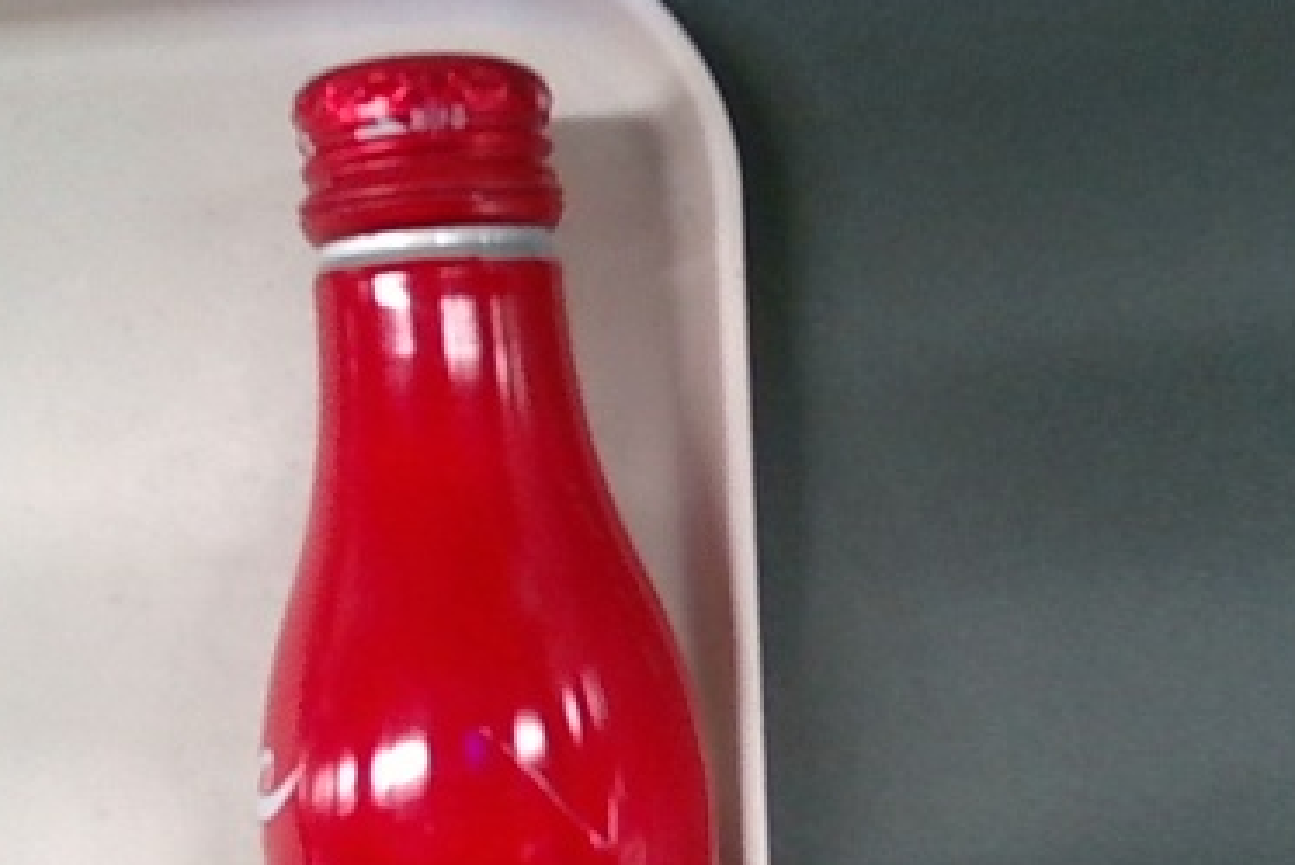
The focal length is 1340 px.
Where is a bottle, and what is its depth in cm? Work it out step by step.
Position in the image: (487, 852)
Endpoints: (261, 756), (694, 723)
Size in pixels = sqrt((694 - 261)^2 + (756 - 723)^2) = 434 px
Real size: about 4.4 cm
Depth = focal length * real size / size in pixels = 1340 * 4.4 / 434 = 13.6 cm
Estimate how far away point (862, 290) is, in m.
0.17
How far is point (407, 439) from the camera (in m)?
0.12
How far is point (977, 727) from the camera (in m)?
0.18
